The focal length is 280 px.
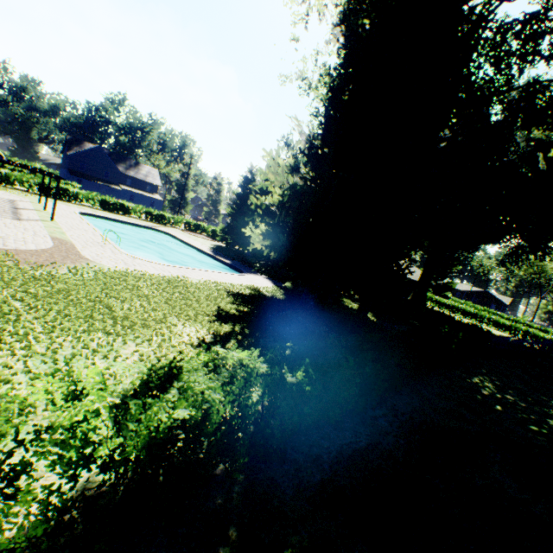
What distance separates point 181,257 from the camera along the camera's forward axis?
32656mm

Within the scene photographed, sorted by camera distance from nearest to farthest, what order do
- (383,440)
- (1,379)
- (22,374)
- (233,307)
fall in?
(1,379), (22,374), (383,440), (233,307)

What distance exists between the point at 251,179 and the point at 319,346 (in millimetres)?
34730

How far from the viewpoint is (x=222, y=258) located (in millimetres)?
27859

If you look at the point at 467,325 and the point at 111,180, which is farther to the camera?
the point at 111,180

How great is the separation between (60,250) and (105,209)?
28553mm

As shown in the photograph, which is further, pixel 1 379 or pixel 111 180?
pixel 111 180

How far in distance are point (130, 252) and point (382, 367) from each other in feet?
99.4

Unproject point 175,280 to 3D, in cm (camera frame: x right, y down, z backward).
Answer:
(-541, 21, -1485)

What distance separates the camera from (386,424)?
7.47 meters

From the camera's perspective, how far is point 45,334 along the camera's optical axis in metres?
6.73

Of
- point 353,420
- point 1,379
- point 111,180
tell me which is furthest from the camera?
point 111,180

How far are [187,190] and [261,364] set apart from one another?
241 feet

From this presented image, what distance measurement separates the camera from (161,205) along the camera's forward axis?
7338 cm

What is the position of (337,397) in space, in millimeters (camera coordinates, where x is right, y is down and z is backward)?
(1428, 2825, -6480)

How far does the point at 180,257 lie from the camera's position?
32.8 meters

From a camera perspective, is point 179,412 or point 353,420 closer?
point 179,412

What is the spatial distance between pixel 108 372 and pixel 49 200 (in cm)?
3517

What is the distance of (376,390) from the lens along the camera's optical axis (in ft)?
28.0

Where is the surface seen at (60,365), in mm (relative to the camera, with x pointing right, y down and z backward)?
(-4553, 1889, -5840)

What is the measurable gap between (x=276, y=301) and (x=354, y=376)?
10771mm

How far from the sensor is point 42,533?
8.65 ft

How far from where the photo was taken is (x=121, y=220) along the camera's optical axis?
1302 inches
